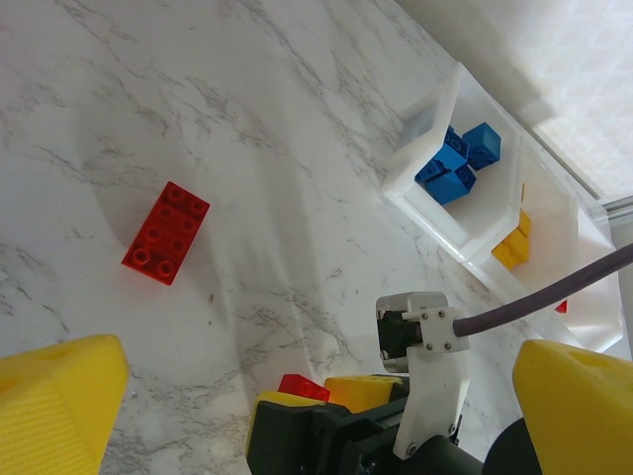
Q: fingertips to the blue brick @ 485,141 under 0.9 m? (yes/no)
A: Yes
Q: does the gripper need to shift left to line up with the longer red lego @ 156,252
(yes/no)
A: Yes
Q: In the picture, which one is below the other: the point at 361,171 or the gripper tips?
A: The gripper tips
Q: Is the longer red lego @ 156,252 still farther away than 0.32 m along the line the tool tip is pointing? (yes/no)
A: No
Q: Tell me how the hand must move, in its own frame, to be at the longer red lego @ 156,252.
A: Left 0.101 m, down 0.054 m, forward 0.132 m
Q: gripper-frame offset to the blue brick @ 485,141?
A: Right 0.183 m, down 0.048 m, forward 0.364 m
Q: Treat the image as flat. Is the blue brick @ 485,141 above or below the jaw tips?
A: Above
